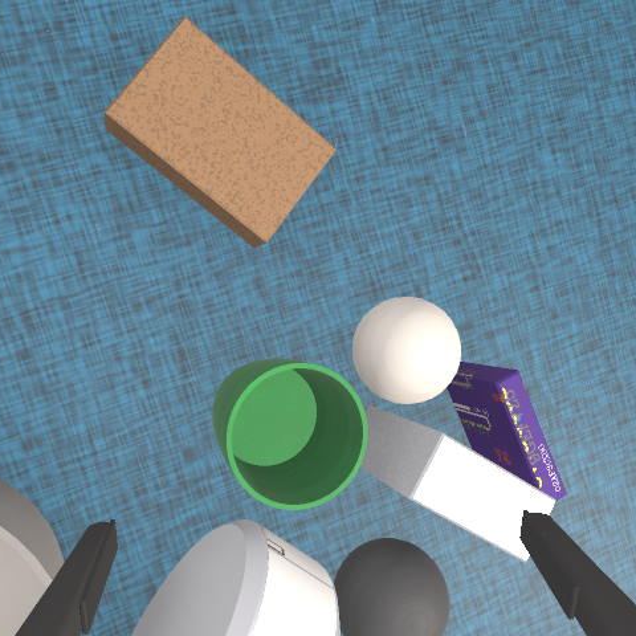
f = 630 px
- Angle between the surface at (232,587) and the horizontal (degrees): 90°
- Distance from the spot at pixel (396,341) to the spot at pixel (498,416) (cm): 5.1 centimeters
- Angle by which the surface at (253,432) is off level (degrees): 0°
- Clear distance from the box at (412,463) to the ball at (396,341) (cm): 0.4 centimeters
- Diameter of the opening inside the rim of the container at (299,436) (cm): 4.2 centimeters
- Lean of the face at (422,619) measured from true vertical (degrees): 81°
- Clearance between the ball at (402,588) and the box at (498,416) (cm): 4.2 centimeters
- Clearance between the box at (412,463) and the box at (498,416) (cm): 0.6 centimeters
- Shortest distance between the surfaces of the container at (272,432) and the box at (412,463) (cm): 1.5 centimeters
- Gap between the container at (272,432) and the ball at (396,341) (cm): 1.4 centimeters
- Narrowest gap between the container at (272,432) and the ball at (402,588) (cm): 3.8 centimeters
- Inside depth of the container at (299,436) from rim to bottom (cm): 4.2 centimeters
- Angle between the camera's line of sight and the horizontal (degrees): 72°
